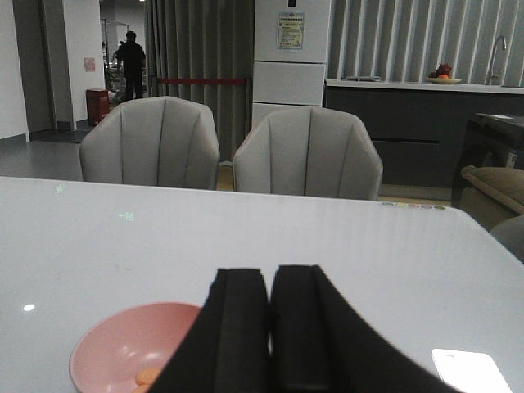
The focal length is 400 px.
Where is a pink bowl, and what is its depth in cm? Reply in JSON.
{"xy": [137, 339], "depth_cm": 39.5}
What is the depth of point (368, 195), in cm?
126.4
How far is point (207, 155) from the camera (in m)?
1.347
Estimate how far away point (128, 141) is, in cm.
144.0
